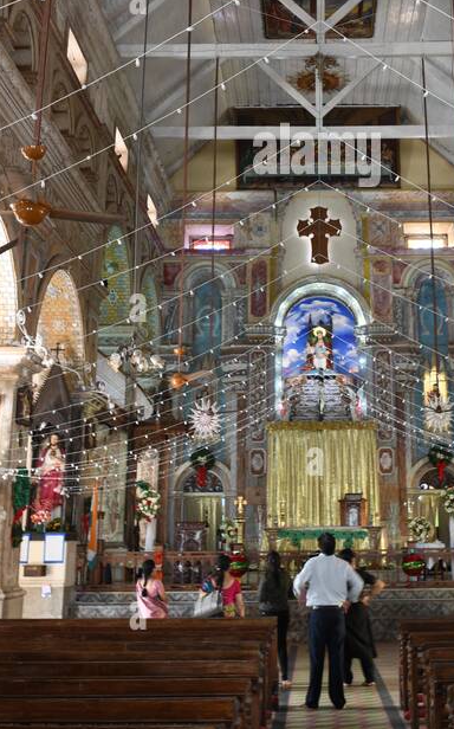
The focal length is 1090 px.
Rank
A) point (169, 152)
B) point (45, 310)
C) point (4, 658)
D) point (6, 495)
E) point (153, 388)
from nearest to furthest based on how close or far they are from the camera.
point (4, 658) < point (6, 495) < point (45, 310) < point (153, 388) < point (169, 152)

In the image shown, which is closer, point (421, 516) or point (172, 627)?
point (172, 627)

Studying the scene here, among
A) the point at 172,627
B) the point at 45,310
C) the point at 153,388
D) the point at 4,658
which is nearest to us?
the point at 4,658

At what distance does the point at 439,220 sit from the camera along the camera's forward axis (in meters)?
28.9

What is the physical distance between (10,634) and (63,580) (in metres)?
6.38

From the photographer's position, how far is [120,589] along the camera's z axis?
17790mm

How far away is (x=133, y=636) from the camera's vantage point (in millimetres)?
9696

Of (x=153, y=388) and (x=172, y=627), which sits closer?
(x=172, y=627)

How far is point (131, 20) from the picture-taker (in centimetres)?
2024

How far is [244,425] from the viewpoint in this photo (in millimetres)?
27567

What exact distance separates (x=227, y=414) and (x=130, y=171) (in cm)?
725

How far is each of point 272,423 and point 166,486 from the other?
297 centimetres

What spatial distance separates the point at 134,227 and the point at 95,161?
12.3 ft

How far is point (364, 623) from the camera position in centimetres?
1117

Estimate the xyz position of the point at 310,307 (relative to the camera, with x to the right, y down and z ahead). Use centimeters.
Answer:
(220, -153, 2879)

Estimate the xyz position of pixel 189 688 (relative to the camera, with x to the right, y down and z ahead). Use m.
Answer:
(-0.19, 1.79, 6.46)

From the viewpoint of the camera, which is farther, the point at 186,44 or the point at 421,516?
the point at 421,516

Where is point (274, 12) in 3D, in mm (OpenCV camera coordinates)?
(1081, -8168, 24559)

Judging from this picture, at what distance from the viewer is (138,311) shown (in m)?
21.6

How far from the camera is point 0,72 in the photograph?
13324 mm

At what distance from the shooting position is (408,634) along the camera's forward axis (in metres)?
9.65

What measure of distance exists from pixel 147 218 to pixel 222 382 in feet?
15.8

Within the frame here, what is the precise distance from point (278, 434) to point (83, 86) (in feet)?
42.2
